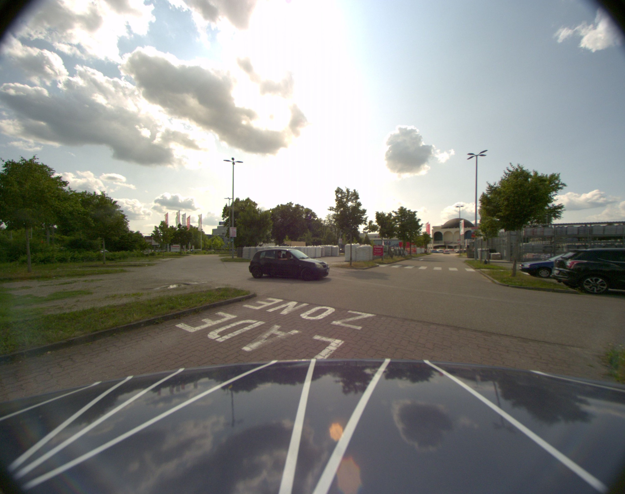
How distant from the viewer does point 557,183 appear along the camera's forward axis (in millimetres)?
54659

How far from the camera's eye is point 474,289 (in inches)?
345

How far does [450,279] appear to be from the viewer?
1175 cm

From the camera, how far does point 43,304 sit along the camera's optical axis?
19.6ft

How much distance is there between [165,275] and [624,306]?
18683 mm

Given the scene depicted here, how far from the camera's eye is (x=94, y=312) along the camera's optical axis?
514 centimetres

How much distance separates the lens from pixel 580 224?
82.4 ft

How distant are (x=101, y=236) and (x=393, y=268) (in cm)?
2339

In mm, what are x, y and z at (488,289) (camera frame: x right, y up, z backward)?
(7124, -1609, -8941)

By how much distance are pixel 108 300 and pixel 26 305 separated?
1739 mm

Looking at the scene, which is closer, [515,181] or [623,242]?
[515,181]

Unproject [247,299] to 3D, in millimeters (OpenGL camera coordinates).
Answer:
(-1922, -1430, -6332)

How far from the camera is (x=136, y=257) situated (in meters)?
30.0

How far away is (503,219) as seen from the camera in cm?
1112

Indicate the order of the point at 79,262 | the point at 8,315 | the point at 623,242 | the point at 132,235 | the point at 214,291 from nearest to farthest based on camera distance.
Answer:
the point at 8,315 < the point at 214,291 < the point at 79,262 < the point at 623,242 < the point at 132,235

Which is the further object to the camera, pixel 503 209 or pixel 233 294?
pixel 503 209

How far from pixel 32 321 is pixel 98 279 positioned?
7.95m

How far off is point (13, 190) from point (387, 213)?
24661mm

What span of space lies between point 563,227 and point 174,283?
39609 millimetres

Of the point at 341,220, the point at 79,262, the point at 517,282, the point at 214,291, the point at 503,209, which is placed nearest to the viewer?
the point at 214,291

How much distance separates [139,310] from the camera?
5020 mm

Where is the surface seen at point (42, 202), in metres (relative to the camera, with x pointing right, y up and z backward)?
(-13.53, 2.32, -10.96)
